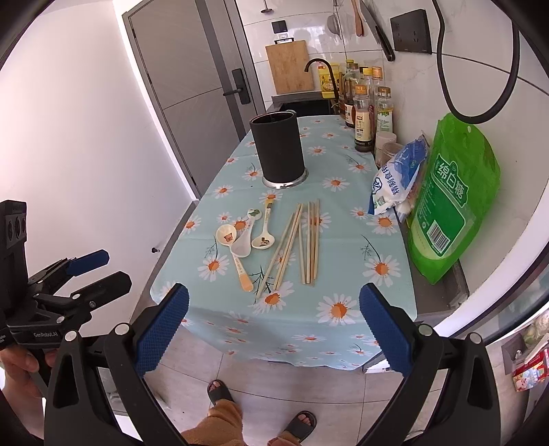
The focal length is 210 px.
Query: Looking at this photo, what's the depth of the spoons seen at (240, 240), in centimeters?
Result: 40.6 centimeters
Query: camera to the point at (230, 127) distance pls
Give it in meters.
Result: 1.495 meters
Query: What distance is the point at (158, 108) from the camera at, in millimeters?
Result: 1378 millimeters
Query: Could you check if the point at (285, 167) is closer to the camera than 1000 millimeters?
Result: yes
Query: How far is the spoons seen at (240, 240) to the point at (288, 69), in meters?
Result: 1.235 meters
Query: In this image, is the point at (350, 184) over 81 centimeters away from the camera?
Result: no
